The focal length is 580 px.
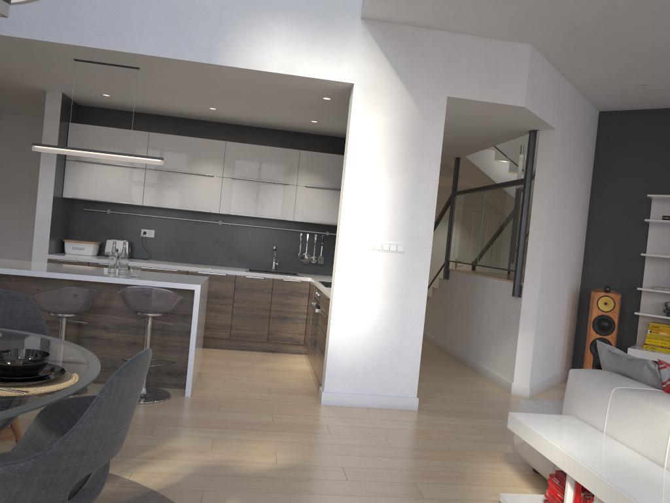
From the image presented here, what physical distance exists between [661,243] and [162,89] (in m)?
5.23

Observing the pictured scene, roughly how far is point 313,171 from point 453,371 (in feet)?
8.80

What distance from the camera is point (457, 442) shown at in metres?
3.94

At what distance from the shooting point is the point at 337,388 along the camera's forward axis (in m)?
4.54

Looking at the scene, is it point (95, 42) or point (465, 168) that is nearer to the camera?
point (95, 42)

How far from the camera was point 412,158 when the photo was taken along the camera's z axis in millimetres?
4558

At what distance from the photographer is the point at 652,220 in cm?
584

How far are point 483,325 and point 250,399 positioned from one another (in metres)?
2.94

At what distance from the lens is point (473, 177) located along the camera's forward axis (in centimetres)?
933

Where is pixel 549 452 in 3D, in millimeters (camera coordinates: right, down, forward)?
(943, 880, 2547)

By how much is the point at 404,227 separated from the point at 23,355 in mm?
3178

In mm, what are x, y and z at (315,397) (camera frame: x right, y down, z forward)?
(-162, 1182, 4710)

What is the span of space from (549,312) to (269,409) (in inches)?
119

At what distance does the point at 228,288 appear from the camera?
617 centimetres

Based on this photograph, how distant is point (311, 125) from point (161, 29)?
232cm

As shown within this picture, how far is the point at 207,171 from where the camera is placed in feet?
20.9

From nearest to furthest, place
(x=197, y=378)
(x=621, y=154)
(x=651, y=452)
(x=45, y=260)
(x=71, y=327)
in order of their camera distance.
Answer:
1. (x=651, y=452)
2. (x=71, y=327)
3. (x=197, y=378)
4. (x=45, y=260)
5. (x=621, y=154)

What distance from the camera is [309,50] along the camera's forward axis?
4.42 m

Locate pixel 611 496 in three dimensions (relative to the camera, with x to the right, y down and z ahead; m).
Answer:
(1.01, 0.89, 2.11)

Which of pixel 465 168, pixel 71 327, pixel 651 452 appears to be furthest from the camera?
pixel 465 168

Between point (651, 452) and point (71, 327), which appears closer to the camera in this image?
point (651, 452)

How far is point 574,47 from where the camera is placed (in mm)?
4632

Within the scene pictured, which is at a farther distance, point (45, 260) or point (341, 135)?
point (341, 135)
